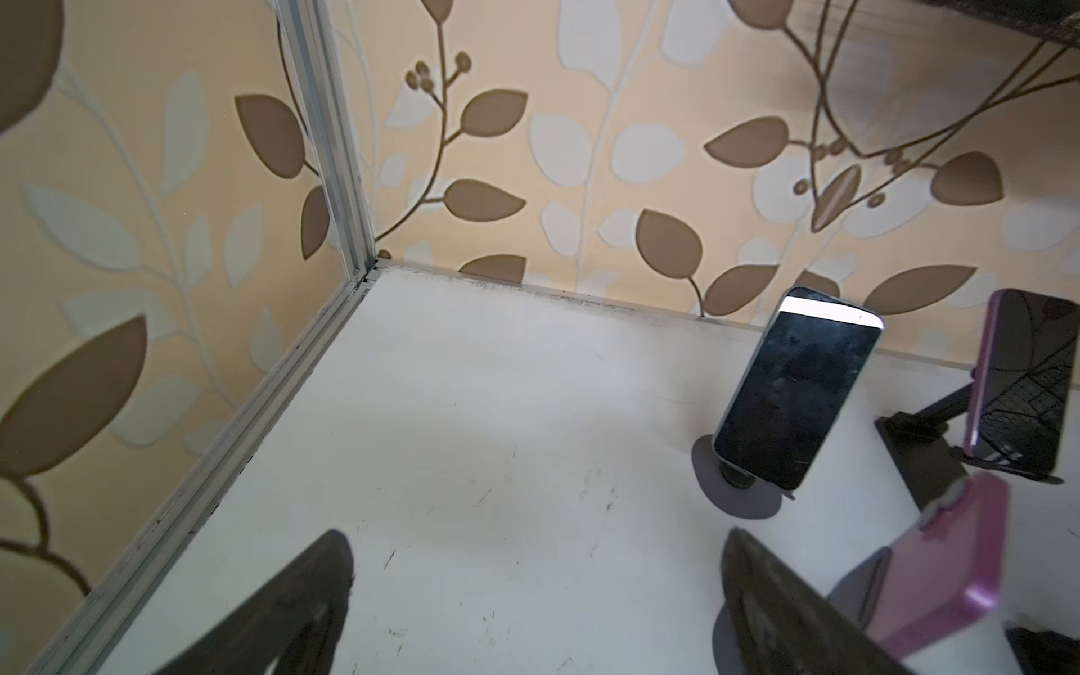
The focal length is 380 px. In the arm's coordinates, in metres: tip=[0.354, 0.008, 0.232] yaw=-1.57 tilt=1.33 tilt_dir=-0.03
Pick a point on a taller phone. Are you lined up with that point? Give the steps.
Taller phone: at (819, 338)
Spot straight below the gripper: below the picture
Gap right in the picture ≈ 0.234 m
Gap up in the picture ≈ 0.182 m
Picture right, in the arm's axes = (cos(yaw), sin(yaw)) = (cos(-1.57), sin(-1.57)) = (0.001, -1.000)
Picture up, in the arm's axes = (-sin(yaw), cos(yaw)) = (1.000, 0.001)
Move = gap right · picture right + gap up · picture up = 0.234 · (0.001, -1.000) + 0.182 · (1.000, 0.001) = (0.182, -0.234) m
Goal = tip + move = (0.354, 0.008) + (0.182, -0.234) = (0.536, -0.226) m
Distance to move = √(0.182² + (-0.234)²) = 0.296 m
Lined up (within 0.02 m)? 0.296 ≥ 0.02, so no
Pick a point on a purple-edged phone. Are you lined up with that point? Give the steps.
Purple-edged phone: at (943, 575)
Spot straight below the gripper: below the picture
Gap right in the picture ≈ 0.164 m
Gap up in the picture ≈ 0.014 m
Picture right, in the arm's axes = (cos(yaw), sin(yaw)) = (cos(-1.57), sin(-1.57)) = (0.001, -1.000)
Picture up, in the arm's axes = (-sin(yaw), cos(yaw)) = (1.000, 0.001)
Move = gap right · picture right + gap up · picture up = 0.164 · (0.001, -1.000) + 0.014 · (1.000, 0.001) = (0.014, -0.164) m
Goal = tip + move = (0.354, 0.008) + (0.014, -0.164) = (0.368, -0.156) m
Distance to move = √(0.014² + (-0.164)²) = 0.165 m
Lined up (within 0.02 m)? 0.165 ≥ 0.02, so no
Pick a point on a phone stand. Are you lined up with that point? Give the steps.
Phone stand: at (748, 498)
Spot straight below the gripper: below the picture
Gap right in the picture ≈ 0.231 m
Gap up in the picture ≈ 0.135 m
Picture right, in the arm's axes = (cos(yaw), sin(yaw)) = (cos(-1.57), sin(-1.57)) = (0.001, -1.000)
Picture up, in the arm's axes = (-sin(yaw), cos(yaw)) = (1.000, 0.001)
Move = gap right · picture right + gap up · picture up = 0.231 · (0.001, -1.000) + 0.135 · (1.000, 0.001) = (0.135, -0.231) m
Goal = tip + move = (0.354, 0.008) + (0.135, -0.231) = (0.489, -0.223) m
Distance to move = √(0.135² + (-0.231)²) = 0.268 m
Lined up (within 0.02 m)? 0.268 ≥ 0.02, so no
